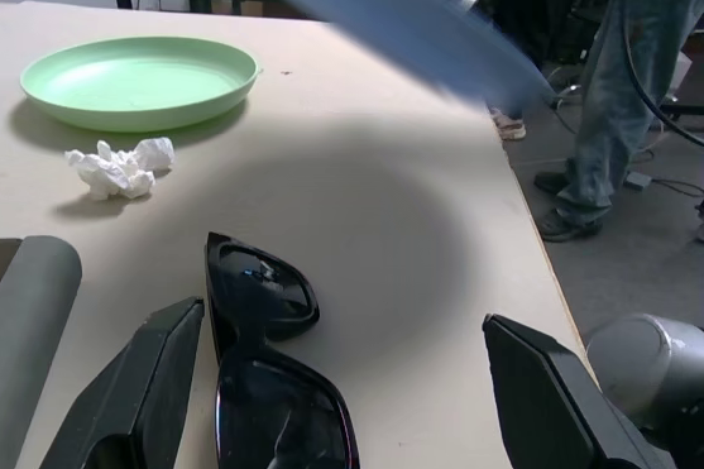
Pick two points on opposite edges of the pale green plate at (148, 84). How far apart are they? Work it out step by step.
Real span: about 18.1 cm
Opposite edges: (22, 84), (253, 84)
Span in the image = 253 - 22 = 231 px
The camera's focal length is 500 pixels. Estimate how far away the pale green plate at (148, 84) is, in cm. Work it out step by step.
Distance = focal length * real span / span in the image = 500 * 18.1 / 231 = 39.2 cm
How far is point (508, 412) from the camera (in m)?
0.109
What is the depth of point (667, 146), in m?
2.038
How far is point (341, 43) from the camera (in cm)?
56.6
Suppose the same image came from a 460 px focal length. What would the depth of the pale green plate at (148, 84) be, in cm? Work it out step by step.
Distance = focal length * real span / span in the image = 460 * 18.1 / 231 = 36.0 cm
